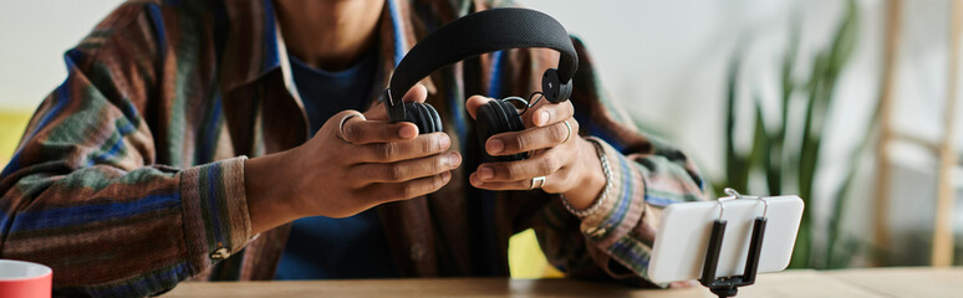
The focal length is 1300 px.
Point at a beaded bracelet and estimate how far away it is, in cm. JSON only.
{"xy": [604, 191], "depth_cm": 128.9}
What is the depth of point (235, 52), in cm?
146.4
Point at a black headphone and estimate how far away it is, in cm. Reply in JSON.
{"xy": [475, 45], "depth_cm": 105.7}
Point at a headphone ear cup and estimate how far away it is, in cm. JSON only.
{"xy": [498, 124], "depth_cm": 114.3}
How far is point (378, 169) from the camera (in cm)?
112.1
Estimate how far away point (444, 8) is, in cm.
152.5
